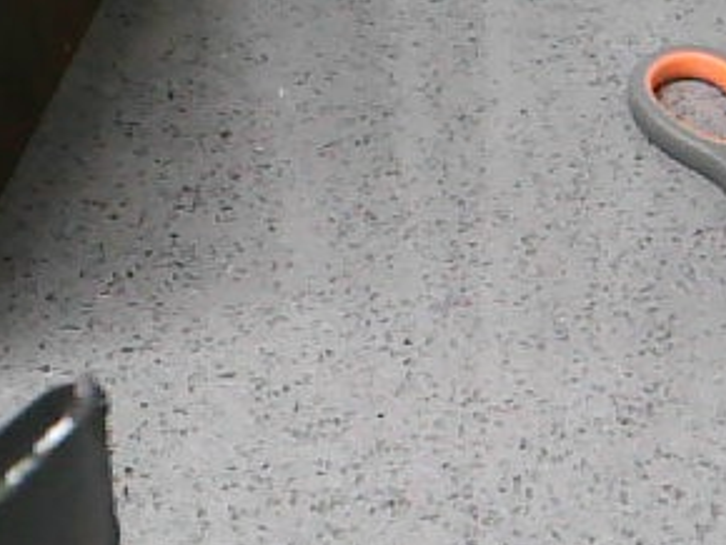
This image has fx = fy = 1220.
Query: From the camera, how far is the point at (491, 291)?
Result: 33.7 cm
Query: Could you estimate how far the point at (481, 521) is from the camera?
Result: 29.5 cm
Query: Between the point at (71, 361) and the point at (567, 28), which is nearer the lens?
Result: The point at (71, 361)
Query: In three-dimensional space, how far apart are the point at (481, 521) and the point at (71, 361)?
Result: 11.5 cm
